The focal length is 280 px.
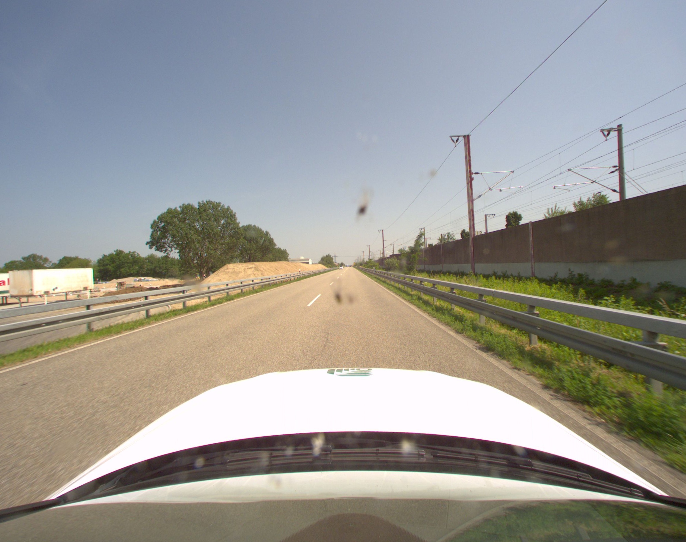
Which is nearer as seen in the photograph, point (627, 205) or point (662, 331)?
point (662, 331)

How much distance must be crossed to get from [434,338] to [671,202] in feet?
31.1

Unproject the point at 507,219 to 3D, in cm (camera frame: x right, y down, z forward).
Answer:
(4120, -1283, 6857)

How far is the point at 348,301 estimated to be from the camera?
11.6 metres

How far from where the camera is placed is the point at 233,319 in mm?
8274

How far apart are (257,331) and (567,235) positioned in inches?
555

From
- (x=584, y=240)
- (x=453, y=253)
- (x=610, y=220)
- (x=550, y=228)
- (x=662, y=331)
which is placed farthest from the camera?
(x=453, y=253)

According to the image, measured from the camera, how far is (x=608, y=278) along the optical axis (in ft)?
35.1

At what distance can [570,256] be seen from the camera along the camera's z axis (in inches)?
494

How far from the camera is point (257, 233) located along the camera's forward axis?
6046 cm

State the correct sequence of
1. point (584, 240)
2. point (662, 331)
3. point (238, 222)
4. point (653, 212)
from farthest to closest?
point (238, 222)
point (584, 240)
point (653, 212)
point (662, 331)

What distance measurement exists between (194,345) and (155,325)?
3.13m

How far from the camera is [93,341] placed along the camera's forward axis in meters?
6.20

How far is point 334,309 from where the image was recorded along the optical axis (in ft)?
31.2

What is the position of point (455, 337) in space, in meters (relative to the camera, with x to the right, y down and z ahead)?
(2.29, 1.35, 5.68)

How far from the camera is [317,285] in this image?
2190 cm

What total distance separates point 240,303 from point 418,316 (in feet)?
25.2

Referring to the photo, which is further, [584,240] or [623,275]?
[584,240]

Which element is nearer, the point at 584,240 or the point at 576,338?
the point at 576,338

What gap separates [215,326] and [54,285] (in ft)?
131

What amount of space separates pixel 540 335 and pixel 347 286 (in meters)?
16.0

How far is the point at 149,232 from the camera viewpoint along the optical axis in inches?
1391

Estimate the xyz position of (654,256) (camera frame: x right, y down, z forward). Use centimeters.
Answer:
(1030, -48, 905)
